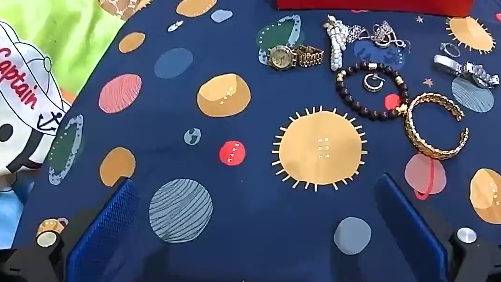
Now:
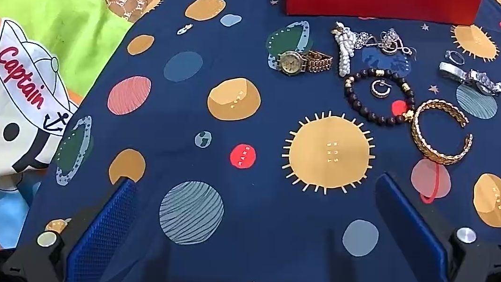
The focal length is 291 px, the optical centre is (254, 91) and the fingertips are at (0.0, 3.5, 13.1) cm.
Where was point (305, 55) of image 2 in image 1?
[296, 50]
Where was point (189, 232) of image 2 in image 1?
[178, 230]
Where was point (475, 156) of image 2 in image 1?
[471, 150]
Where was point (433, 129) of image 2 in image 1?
[427, 124]
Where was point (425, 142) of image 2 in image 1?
[419, 137]
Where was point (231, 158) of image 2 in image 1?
[221, 155]
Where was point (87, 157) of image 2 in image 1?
[78, 155]
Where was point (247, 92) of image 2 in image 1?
[237, 87]
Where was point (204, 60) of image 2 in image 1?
[194, 56]
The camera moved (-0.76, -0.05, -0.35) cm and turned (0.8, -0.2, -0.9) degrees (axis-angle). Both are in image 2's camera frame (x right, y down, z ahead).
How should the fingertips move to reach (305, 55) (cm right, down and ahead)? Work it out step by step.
Match in image 1: (296, 50)
Lens distortion: small
Without the rotation = (296, 50) rotated by (-0.8, 0.2, 0.9) degrees = (298, 55)
Parallax in x = 298 - 305 = -7 px, too small to triangulate
Estimated depth ~ 26.6 cm
Right of the camera = (x - centre x) * depth / focal length = (305 - 254) * 26.6 / 291 = 4.7 cm
Down from the camera = (y - centre y) * depth / focal length = (55 - 91) * 26.6 / 291 = -3.3 cm
From the fingertips = (right, down, depth) - fingertips = (4.7, -3.3, 26.6) - (0.0, 3.5, 13.1) = (4.7, -6.8, 13.5) cm
Between the fingers? no
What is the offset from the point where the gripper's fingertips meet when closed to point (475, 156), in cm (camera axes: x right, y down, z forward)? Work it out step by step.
Match in image 1: (471, 150)
Lens distortion: too large to triangulate
Estimated depth ~ 18.3 cm
Right of the camera ~ 18.2 cm
Down from the camera ~ 5.4 cm
From the fingertips = (right, down, depth) - fingertips = (18.2, 5.4, 18.3) - (0.0, 3.5, 13.1) = (18.2, 1.9, 5.2) cm
Between the fingers? no
